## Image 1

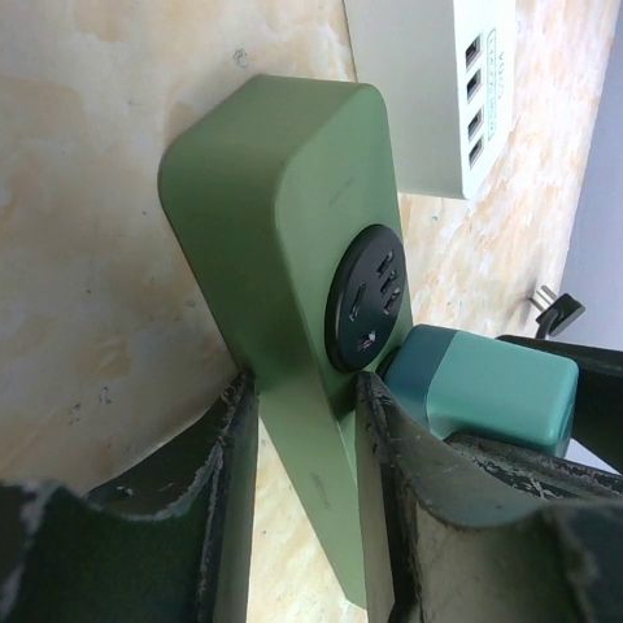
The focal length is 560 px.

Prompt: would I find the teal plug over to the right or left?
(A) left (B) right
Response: (B) right

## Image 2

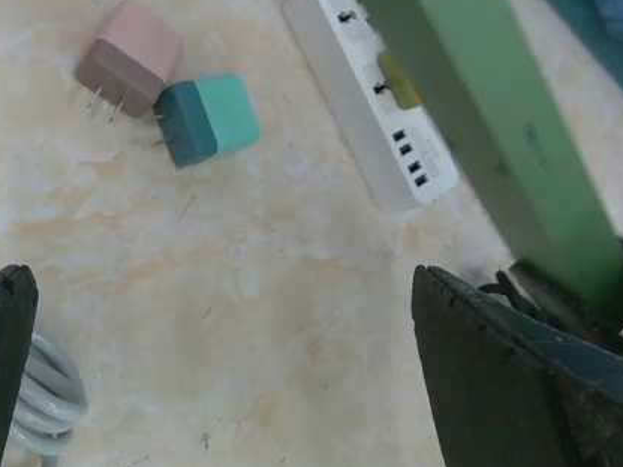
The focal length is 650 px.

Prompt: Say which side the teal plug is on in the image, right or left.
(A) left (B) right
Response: (A) left

